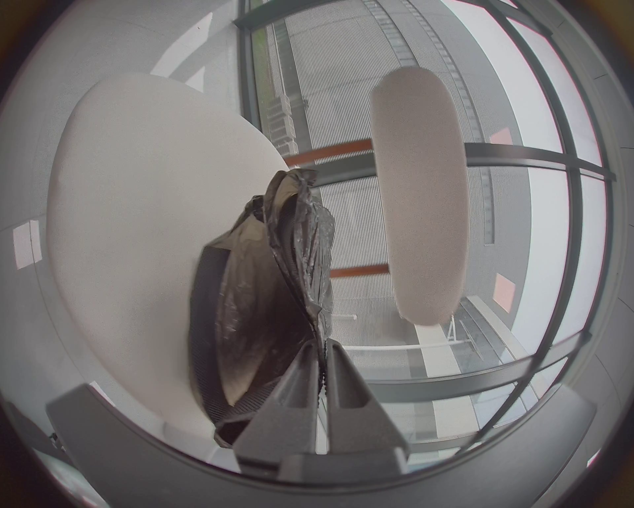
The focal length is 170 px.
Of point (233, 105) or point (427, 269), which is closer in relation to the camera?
point (427, 269)

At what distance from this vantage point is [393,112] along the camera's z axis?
0.20m

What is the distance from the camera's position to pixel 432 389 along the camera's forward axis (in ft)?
2.81

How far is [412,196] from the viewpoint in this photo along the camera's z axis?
0.847 feet

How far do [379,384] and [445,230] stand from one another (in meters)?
1.28

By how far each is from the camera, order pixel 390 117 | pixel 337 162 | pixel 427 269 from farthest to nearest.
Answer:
pixel 337 162, pixel 427 269, pixel 390 117

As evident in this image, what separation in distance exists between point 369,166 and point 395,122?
1.402 feet

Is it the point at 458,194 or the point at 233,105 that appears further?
the point at 233,105

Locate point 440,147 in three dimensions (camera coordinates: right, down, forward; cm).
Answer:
(19.6, -16.9, 20.6)

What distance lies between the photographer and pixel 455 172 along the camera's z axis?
0.708 ft

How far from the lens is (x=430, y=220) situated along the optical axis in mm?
261

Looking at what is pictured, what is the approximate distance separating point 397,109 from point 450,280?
0.31 m

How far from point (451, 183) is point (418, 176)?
0.06 m

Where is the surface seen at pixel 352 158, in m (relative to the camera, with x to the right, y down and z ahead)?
(0.142, -0.374, 0.610)

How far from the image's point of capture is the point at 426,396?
824 millimetres

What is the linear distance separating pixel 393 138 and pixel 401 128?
0.80 inches

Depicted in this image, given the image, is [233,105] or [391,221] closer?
[391,221]

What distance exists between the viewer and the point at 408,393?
0.90 m

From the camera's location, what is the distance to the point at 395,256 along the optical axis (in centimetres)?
32.4

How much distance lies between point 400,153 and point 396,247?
16.9 cm

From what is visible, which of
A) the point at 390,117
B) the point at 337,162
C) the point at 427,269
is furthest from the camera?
the point at 337,162

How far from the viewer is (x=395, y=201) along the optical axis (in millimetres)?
276

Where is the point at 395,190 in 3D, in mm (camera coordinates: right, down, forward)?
(135, -109, 267)
